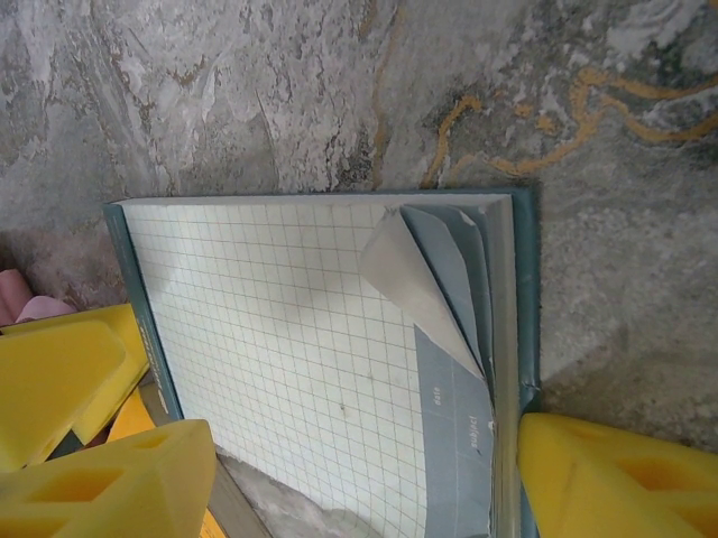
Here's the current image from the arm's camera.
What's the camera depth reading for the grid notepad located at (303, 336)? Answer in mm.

117 mm

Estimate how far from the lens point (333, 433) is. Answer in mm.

125 mm

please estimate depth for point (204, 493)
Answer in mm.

90 mm

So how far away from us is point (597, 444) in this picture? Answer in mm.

74 mm

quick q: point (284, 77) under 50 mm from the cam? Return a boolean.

false

